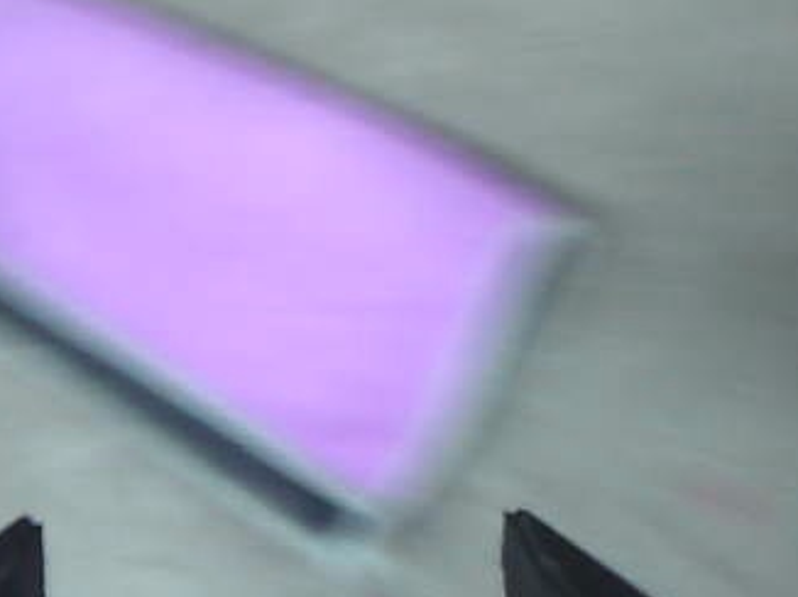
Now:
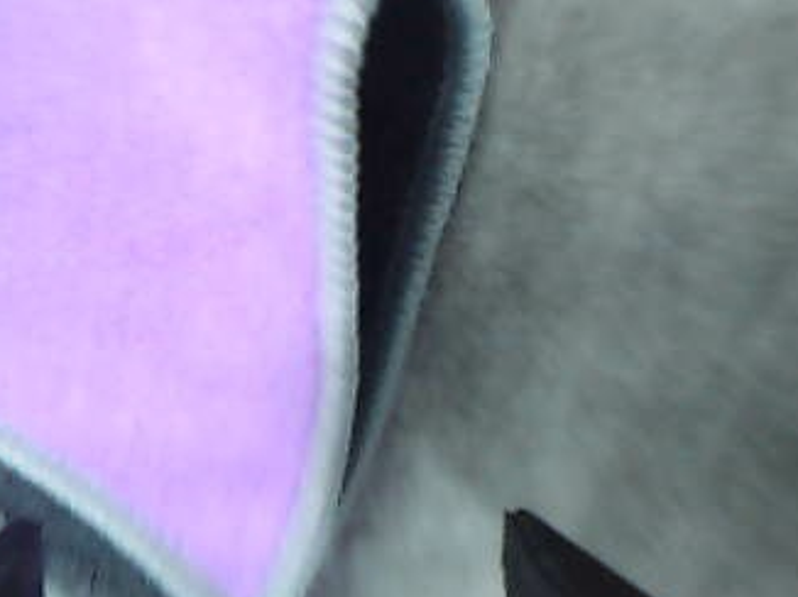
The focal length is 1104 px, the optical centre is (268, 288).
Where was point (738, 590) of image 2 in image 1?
[609, 523]
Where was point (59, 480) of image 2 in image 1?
[230, 418]
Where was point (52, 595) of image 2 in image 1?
[201, 483]
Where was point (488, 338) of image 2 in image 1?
[515, 395]
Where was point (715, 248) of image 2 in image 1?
[632, 380]
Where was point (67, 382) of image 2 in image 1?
[248, 364]
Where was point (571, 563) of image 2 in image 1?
on the gripper
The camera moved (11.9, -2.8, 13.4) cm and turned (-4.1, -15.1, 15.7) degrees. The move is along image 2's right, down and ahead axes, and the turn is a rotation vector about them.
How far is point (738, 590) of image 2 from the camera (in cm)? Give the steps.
Same point in image 1: (609, 523)
Lens distortion: small
Without the rotation = (609, 523) rotated by (4.1, 15.1, -15.7) degrees = (1005, 312)
Parallax in y = 312 − 590 = -278 px
Pixels from centre = 312 − 288 = 24 px
Depth = (focal length × move down − pixels from centre × move ahead) ÷ parallax = (1104 × (-2.8) − 24 × 13.4) ÷ (-278) = (-3091.2 − 321.6) ÷ (-278) = -3412.8 ÷ (-278) = 12.3 cm
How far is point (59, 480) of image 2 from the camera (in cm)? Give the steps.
Same point in image 1: (230, 418)
Lens distortion: small
Without the rotation = (230, 418) rotated by (4.1, 15.1, -15.7) degrees = (548, 307)
Parallax in x = 548 − 59 = 489 px
Pixels from centre = 548 − 268 = 280 px
Depth = (focal length × move right − pixels from centre × move ahead) ÷ parallax = (1104 × 11.9 − 280 × 13.4) ÷ 489 = (13137.6 − 3752) ÷ 489 = 9385.6 ÷ 489 = 19.2 cm
